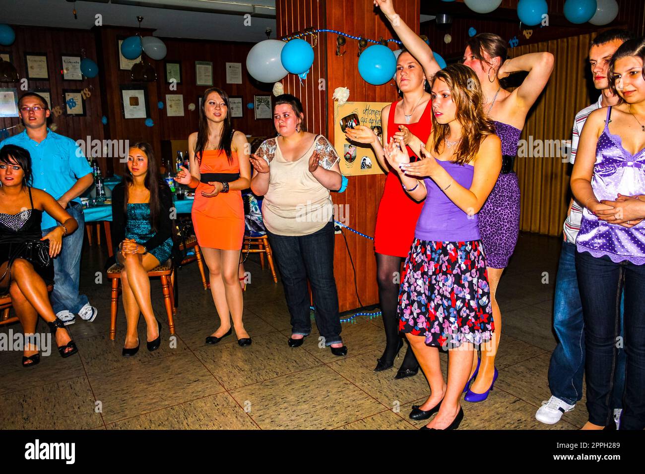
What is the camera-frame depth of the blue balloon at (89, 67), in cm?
762.9
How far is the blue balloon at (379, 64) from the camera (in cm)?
338.5
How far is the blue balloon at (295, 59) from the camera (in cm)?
331.1
